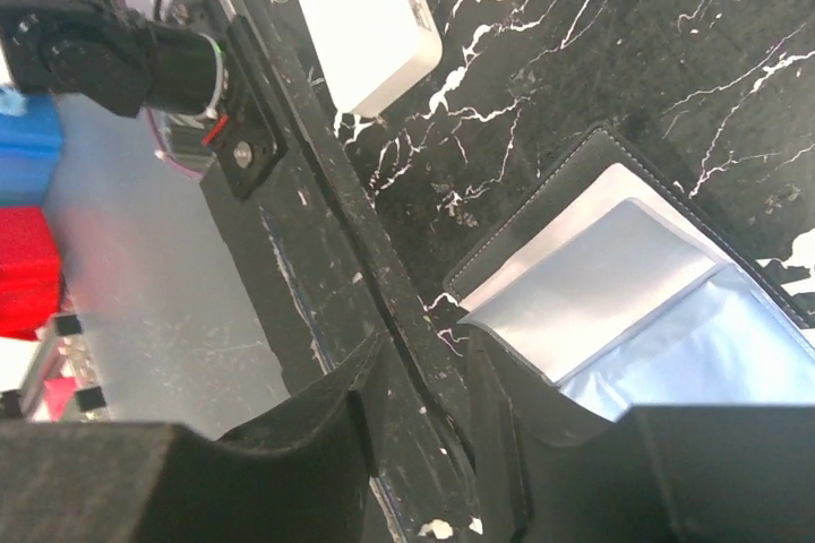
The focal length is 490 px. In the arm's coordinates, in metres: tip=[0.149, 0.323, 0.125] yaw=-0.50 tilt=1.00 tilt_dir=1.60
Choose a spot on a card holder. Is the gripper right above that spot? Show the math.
Card holder: pixel (601, 153)
Spot straight below the gripper: (536, 312)
Error right in the image ≈ 0.028 m
Error up in the image ≈ 0.064 m
Image right, in the arm's axes = (cos(yaw), sin(yaw)) = (cos(-0.50), sin(-0.50)) = (0.878, -0.479)
Image up, in the arm's axes = (-sin(yaw), cos(yaw)) = (0.479, 0.878)
Move = error right · image right + error up · image up = 0.028 · (0.878, -0.479) + 0.064 · (0.479, 0.878) = (0.055, 0.043) m
Target = tip + move = (0.149, 0.323) + (0.055, 0.043) = (0.204, 0.366) m
Length of the move = √(0.055² + 0.043²) = 0.070 m
Lined up (within 0.02 m)? 0.070 ≥ 0.02, so no
